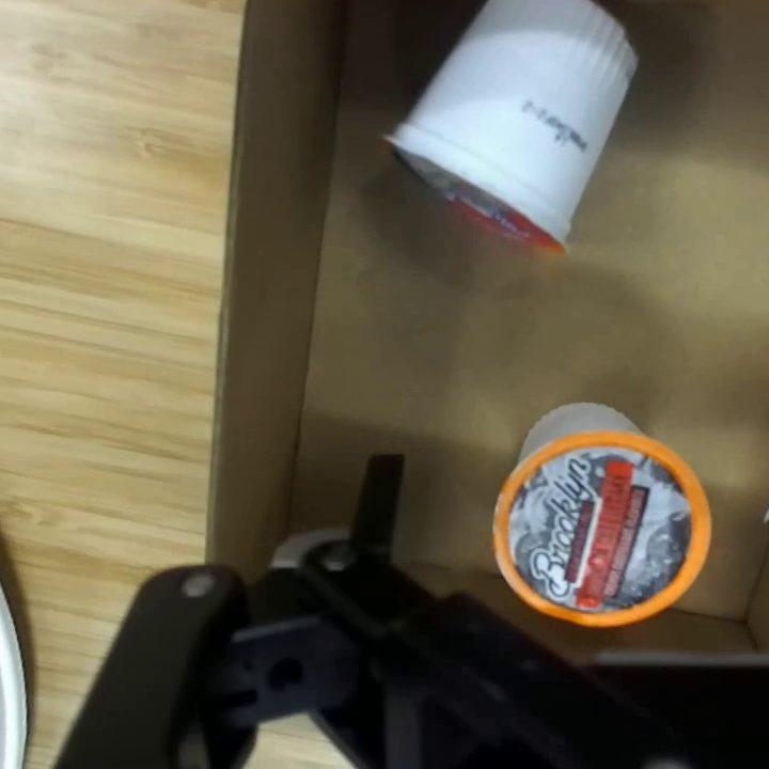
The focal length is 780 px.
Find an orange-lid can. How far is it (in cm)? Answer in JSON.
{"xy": [603, 514], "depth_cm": 18.1}
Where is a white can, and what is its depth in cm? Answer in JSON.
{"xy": [500, 137], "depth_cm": 15.4}
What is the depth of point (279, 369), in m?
0.194
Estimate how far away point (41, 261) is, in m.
0.215
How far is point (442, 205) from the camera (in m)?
0.207
